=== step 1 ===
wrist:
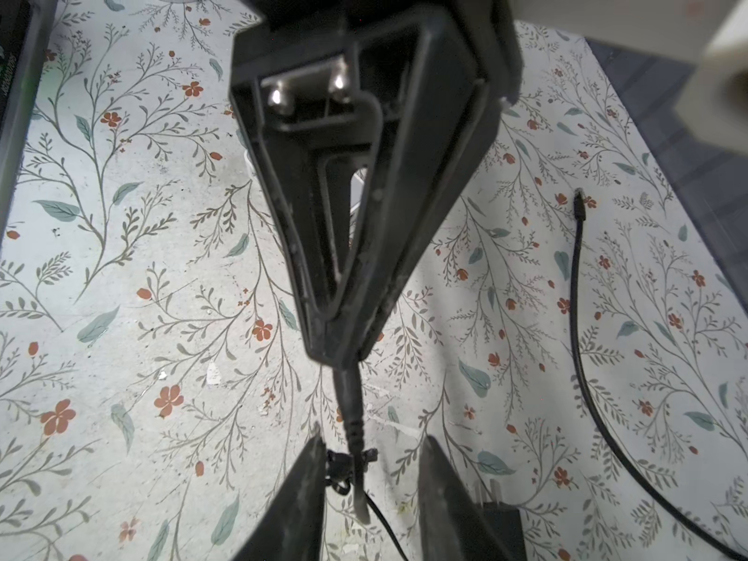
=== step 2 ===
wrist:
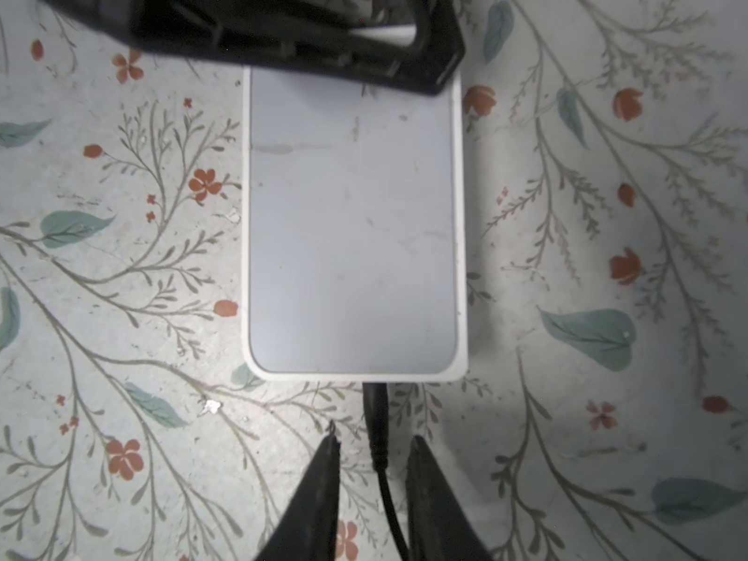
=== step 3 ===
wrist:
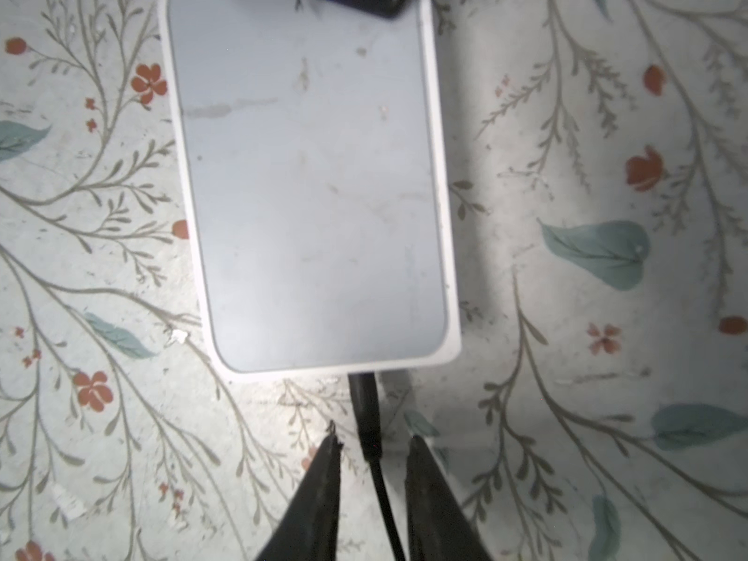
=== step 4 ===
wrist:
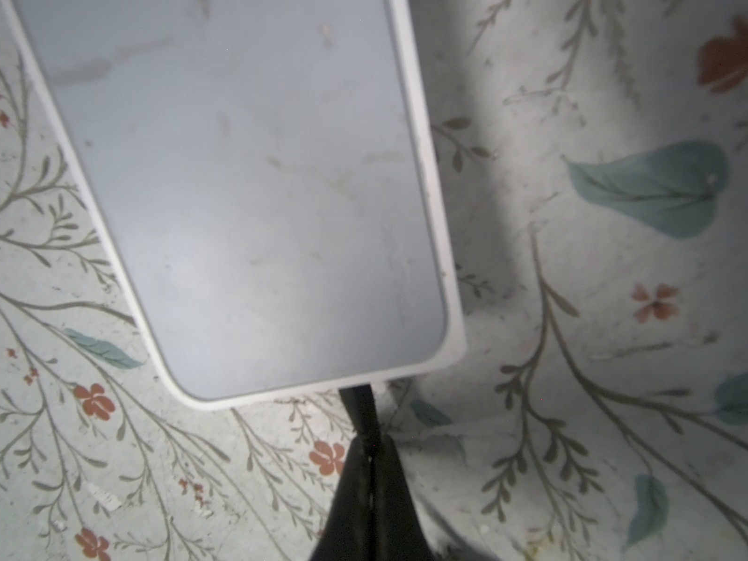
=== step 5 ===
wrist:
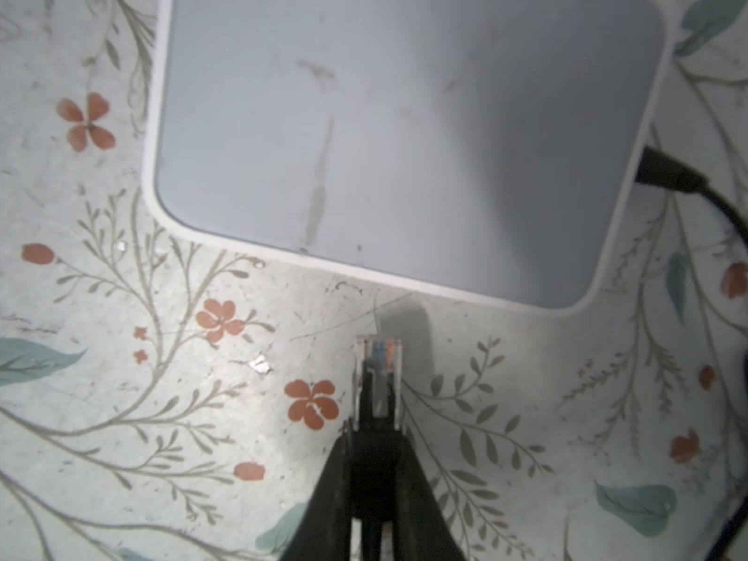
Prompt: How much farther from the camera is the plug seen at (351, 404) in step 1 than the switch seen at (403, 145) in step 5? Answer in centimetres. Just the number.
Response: 2.7

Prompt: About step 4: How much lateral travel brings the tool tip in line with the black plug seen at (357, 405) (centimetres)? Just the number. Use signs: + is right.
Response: -0.3

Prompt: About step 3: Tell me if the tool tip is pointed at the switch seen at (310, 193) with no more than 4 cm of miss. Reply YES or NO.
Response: NO

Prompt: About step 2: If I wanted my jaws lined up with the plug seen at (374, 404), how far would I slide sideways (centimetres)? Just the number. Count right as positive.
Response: +0.2

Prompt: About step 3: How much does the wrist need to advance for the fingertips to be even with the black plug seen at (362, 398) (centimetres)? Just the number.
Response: 0.8

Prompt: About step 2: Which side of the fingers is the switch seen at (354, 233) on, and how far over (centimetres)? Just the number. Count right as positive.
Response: -0.5

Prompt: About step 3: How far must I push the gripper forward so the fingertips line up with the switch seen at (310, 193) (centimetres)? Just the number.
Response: 2.2

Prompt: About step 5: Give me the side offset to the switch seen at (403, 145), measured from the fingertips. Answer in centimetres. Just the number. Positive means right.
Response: +0.8

